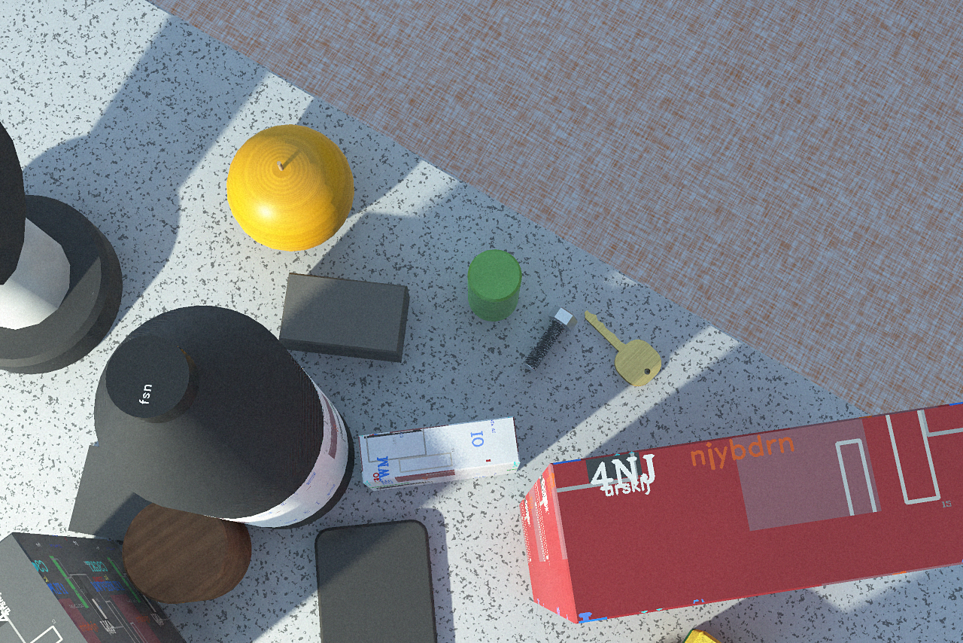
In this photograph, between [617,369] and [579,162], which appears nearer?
[617,369]

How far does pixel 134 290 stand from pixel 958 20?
132.9 cm

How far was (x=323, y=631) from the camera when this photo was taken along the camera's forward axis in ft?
2.271

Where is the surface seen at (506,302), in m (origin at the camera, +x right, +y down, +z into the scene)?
(0.015, -0.011, 0.694)

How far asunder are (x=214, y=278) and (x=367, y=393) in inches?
4.88

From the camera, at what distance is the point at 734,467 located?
43.4 cm

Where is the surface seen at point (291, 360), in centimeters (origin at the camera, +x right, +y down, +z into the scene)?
(-8.2, 1.7, 50.0)

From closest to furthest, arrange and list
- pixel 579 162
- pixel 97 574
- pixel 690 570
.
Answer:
pixel 690 570 → pixel 97 574 → pixel 579 162

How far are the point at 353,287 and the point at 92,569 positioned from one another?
0.219 metres

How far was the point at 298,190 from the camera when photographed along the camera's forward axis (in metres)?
0.685

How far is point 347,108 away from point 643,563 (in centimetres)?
126.2

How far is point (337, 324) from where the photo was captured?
705mm

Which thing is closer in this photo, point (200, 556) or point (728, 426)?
point (200, 556)

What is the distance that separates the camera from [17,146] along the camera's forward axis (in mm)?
762

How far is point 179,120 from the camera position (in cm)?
76.7

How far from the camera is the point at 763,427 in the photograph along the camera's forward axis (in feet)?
2.389

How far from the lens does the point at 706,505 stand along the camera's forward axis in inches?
16.96
